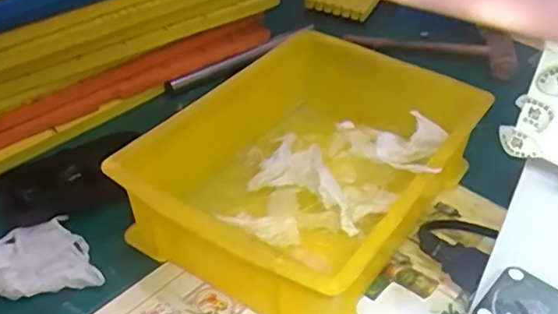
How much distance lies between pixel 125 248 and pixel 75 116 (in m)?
0.160

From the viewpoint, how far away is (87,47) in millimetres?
492

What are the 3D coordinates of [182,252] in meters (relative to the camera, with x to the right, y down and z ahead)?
(-0.067, 0.066, 0.413)

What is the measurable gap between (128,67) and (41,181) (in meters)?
0.137

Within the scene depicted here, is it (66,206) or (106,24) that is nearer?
(66,206)

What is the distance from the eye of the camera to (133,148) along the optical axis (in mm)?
391

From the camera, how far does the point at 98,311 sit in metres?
0.376

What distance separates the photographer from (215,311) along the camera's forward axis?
1.247 ft

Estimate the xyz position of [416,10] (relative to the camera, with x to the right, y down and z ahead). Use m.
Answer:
(0.161, -0.171, 0.690)

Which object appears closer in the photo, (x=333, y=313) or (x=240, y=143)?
(x=333, y=313)

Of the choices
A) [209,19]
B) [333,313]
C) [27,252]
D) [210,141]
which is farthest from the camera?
[209,19]

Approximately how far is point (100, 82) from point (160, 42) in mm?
67

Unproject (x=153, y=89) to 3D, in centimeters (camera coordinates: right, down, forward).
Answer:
(-11.6, -6.3, 55.8)

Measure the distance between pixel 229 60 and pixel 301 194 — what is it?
0.743 ft

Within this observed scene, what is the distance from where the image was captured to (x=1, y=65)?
45.2 centimetres

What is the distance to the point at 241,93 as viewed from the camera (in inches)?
18.17

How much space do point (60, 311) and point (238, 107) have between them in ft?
0.630

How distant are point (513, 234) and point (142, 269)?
24.7cm

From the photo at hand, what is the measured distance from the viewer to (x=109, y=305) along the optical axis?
15.04 inches

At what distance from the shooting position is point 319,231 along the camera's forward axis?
0.419 m

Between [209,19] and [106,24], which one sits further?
[209,19]

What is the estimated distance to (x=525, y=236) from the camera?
273 millimetres

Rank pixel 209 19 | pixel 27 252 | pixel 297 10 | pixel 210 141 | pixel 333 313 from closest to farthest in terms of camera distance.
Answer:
pixel 333 313
pixel 27 252
pixel 210 141
pixel 209 19
pixel 297 10
